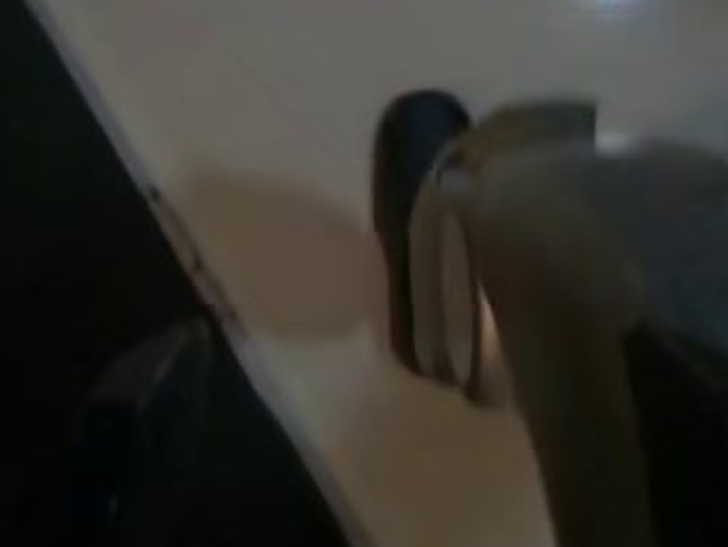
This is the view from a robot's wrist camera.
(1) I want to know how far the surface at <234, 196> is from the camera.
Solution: 62.5 centimeters
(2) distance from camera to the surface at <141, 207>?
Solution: 59.7 centimeters
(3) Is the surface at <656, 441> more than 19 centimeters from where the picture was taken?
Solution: no
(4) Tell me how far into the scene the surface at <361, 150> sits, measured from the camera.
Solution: 62.7 centimeters
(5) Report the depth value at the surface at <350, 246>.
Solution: 63.4 centimeters
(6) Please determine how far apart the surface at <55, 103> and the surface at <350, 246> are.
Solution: 21.6 centimeters
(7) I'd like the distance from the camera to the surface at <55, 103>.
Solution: 58.4 centimeters
